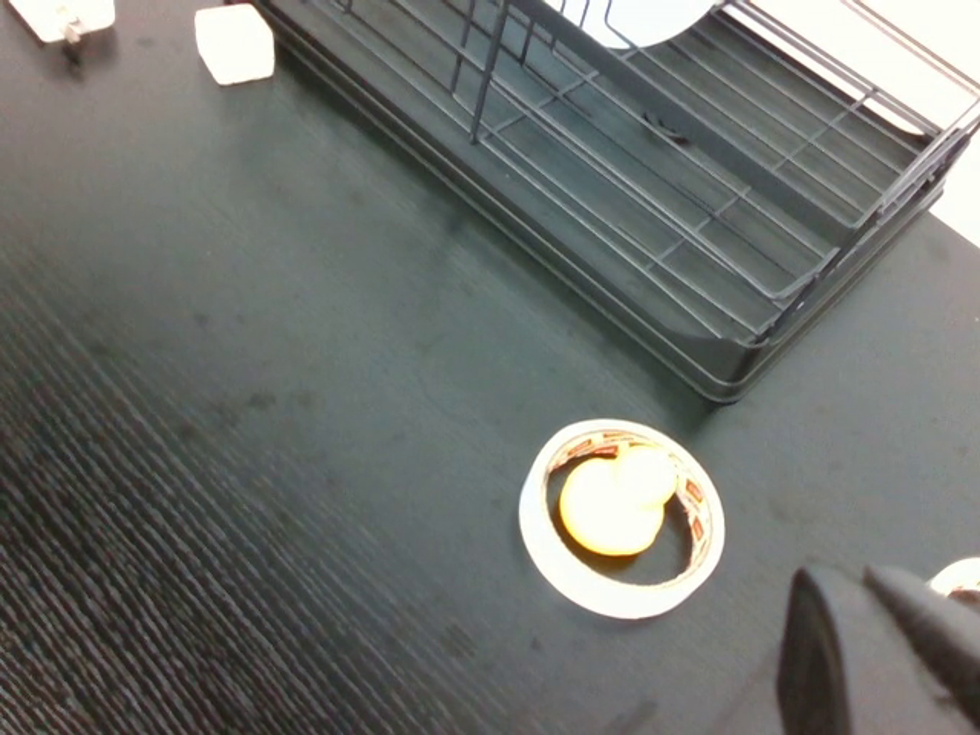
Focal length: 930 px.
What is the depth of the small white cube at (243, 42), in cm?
53.8
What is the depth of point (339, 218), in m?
0.503
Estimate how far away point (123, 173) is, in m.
0.489
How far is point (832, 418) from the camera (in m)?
0.499
